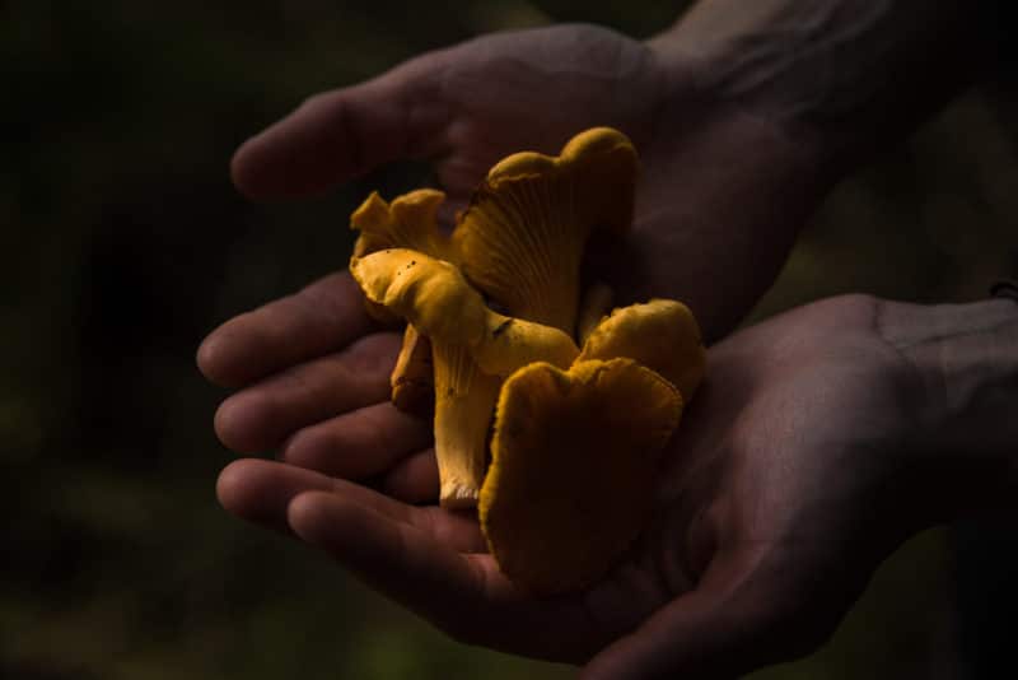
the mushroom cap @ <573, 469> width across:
4.4 centimetres
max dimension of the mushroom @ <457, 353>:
7.1 centimetres
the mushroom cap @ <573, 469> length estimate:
6.5 centimetres
